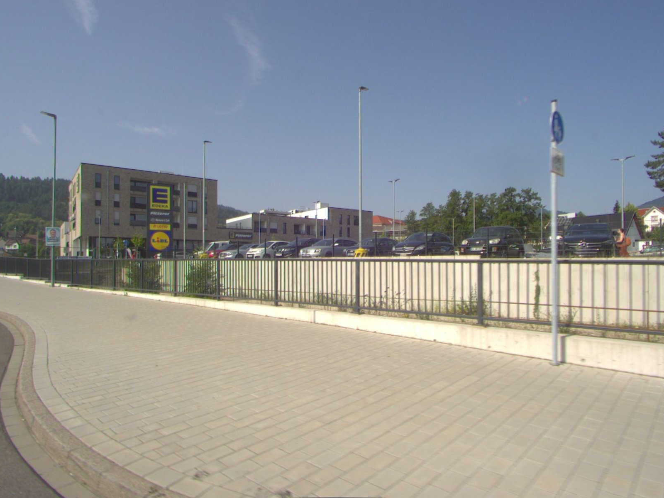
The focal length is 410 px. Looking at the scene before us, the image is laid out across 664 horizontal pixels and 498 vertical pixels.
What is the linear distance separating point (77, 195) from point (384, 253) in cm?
7979

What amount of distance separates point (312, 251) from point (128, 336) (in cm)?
1463

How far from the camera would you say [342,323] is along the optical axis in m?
7.90

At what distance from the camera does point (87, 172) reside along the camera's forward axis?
71.3m

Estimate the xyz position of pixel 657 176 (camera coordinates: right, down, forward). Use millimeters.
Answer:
(48388, -10276, 60218)

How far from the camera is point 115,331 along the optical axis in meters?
7.66

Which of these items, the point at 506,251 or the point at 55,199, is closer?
the point at 506,251

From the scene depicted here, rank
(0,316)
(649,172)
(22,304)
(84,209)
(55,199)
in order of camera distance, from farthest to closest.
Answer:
1. (84,209)
2. (649,172)
3. (55,199)
4. (22,304)
5. (0,316)

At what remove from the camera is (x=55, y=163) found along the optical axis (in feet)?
65.3

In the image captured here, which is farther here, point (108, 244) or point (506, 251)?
point (108, 244)

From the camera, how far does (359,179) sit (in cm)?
1956

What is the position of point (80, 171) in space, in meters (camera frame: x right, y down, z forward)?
(-45.45, -13.54, 74.43)

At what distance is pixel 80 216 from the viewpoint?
72840 mm

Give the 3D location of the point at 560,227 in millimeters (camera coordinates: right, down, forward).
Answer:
(7622, -674, 13503)

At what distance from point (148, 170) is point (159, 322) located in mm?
76764

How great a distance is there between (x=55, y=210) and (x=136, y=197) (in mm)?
63475

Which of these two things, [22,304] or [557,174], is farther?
[22,304]

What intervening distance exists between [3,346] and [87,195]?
2944 inches

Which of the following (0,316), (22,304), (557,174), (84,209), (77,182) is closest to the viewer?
(557,174)

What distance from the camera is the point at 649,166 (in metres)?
60.6

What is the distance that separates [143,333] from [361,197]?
45.0 ft

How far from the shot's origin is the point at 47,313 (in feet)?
32.3

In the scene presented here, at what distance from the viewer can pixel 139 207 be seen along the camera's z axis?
76064mm
